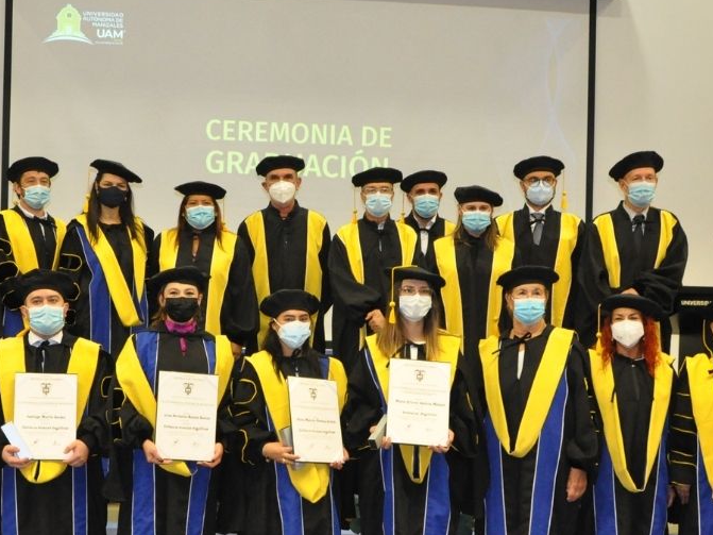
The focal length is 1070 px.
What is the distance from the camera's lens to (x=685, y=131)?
26.2ft

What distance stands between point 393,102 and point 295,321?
142 inches

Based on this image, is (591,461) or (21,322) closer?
(591,461)

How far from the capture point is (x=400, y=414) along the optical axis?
169 inches

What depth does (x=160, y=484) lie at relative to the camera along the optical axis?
14.4ft

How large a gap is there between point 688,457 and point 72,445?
100 inches

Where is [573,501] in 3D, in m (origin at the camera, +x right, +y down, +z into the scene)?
(0.91, 0.98, 4.54)

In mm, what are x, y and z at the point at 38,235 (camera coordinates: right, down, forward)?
(-1602, -163, 5333)

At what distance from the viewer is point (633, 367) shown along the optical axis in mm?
4683

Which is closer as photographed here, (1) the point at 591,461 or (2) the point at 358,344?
(1) the point at 591,461

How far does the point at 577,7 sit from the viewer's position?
790 cm

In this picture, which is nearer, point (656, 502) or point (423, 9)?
point (656, 502)

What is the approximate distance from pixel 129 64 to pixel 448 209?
2446 mm

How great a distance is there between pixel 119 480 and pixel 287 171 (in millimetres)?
1959

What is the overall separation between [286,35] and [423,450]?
400cm

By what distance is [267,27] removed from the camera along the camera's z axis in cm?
756

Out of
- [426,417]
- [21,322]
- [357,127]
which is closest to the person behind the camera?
[426,417]

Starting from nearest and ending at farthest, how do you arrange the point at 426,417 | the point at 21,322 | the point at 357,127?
the point at 426,417, the point at 21,322, the point at 357,127

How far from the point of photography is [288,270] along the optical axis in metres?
5.58

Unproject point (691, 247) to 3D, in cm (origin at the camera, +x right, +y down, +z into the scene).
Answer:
(241, -14, 800)

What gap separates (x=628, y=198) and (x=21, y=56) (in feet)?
13.7

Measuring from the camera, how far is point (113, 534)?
15.4ft

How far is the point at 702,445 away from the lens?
4565 mm
